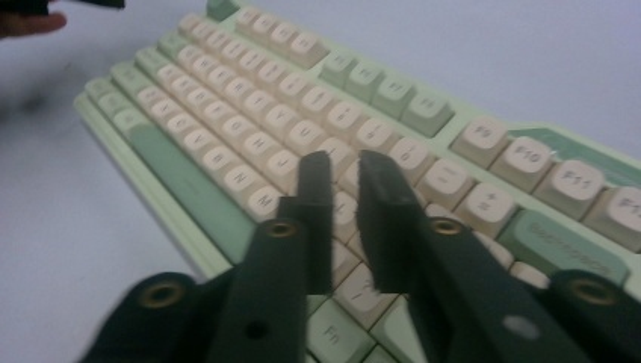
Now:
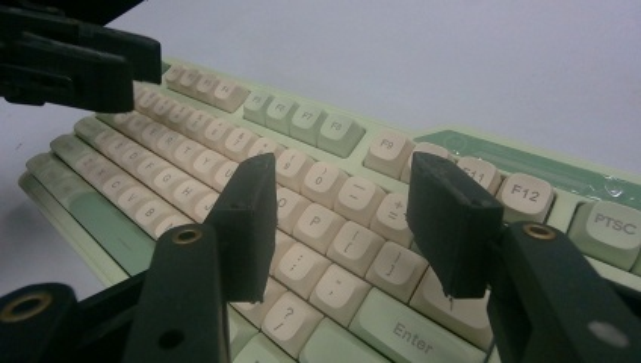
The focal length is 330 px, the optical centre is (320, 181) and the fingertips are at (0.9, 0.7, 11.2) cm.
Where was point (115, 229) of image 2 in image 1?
[179, 168]
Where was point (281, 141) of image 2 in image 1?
[362, 109]
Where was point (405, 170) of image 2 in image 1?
[499, 162]
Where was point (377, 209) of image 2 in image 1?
[466, 196]
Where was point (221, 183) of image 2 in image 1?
[297, 143]
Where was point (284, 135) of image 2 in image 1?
[364, 102]
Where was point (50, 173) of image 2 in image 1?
[111, 99]
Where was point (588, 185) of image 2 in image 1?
out of view
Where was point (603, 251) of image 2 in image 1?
out of view
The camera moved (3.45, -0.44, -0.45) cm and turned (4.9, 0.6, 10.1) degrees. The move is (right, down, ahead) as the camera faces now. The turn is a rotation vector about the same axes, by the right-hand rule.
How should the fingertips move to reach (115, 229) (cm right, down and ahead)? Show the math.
In image 1: (179, 168)
Lens distortion: small
Corrected for the turn = (179, 168) rotated by (-4.9, -0.6, -10.1) degrees = (177, 222)
Disparity in x = 177 − 115 = 62 px
Pixels from centre = 177 − 320 = -143 px
Depth = (focal length × move right − pixels from centre × move ahead) / disparity = (330 × 3.45 − (-143) × (-0.45)) / 62 = (1138.5 − 64.35) / 62 = 1074.15 / 62 = 17.3 cm
Right of the camera = (x − centre x) × depth / focal length = (115 − 320) × 17.3 / 330 = -10.7 cm
Down from the camera = (y − centre y) × depth / focal length = (229 − 181) × 17.3 / 330 = 2.5 cm
Offset = (right, down, depth) − fingertips = (-10.7, 2.5, 17.3) − (0.9, 0.7, 11.2) = (-11.6, 1.8, 6.1) cm
Between the fingers? no
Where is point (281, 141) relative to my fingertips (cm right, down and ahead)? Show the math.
In image 1: (362, 109)
Lens distortion: small
Corrected for the turn = (362, 109) rotated by (-4.9, -0.6, -10.1) degrees = (347, 132)
Disparity in x = 347 − 281 = 66 px
Pixels from centre = 347 − 320 = 27 px
Depth = (focal length × move right − pixels from centre × move ahead) / disparity = (330 × 3.45 − 27 × (-0.45)) / 66 = (1138.5 − (-12.15)) / 66 = 1150.65 / 66 = 17.4 cm
Right of the camera = (x − centre x) × depth / focal length = (281 − 320) × 17.4 / 330 = -2.1 cm
Down from the camera = (y − centre y) × depth / focal length = (141 − 181) × 17.4 / 330 = -2.1 cm
Offset = (right, down, depth) − fingertips = (-2.1, -2.1, 17.4) − (0.9, 0.7, 11.2) = (-3.0, -2.8, 6.2) cm
Between the fingers? no
